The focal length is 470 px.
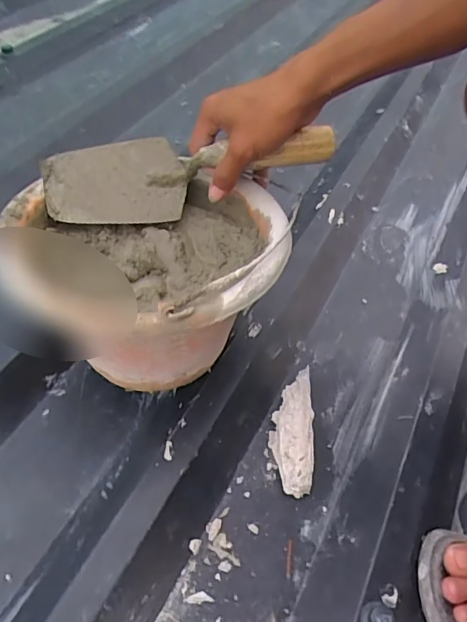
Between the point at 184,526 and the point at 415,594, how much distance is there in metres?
0.211

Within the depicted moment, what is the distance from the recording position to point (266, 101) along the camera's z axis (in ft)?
1.286

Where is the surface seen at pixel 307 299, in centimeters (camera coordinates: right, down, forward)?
(9.5, -1.5, 59.9)

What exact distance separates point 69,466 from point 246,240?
28.4 cm

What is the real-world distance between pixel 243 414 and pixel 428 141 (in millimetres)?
683

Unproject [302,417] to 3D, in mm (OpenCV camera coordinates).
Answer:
(70, 109, 481)

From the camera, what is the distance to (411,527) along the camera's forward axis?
43.9 centimetres

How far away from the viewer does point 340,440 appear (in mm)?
516

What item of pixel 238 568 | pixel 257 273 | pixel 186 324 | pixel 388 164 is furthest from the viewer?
pixel 388 164

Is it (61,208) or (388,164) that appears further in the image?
(388,164)

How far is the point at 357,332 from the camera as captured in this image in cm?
60.3

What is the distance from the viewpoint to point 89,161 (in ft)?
1.531

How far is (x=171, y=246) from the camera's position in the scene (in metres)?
0.464

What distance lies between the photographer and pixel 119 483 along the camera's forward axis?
44.0 centimetres

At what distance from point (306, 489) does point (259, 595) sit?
0.102 m

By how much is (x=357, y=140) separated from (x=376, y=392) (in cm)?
48.6

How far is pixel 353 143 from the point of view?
831mm

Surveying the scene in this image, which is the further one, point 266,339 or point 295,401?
point 266,339

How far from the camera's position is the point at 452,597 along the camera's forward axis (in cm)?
41.4

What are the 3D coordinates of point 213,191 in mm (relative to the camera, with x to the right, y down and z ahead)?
(-19, -118, 462)

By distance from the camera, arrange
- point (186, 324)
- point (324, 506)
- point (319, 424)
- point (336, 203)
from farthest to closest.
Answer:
point (336, 203) > point (319, 424) > point (324, 506) > point (186, 324)

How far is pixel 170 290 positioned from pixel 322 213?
32.2 centimetres

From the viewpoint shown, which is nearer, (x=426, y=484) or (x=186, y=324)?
(x=186, y=324)
